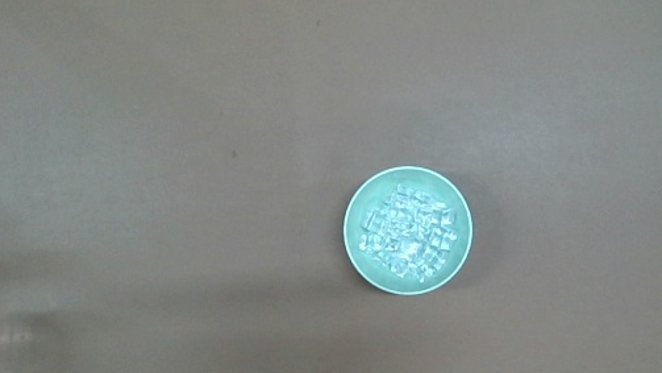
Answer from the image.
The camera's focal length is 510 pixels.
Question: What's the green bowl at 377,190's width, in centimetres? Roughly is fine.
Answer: Close to 14 cm.

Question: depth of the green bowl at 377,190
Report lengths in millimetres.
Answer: The green bowl at 377,190 sits about 558 mm away.

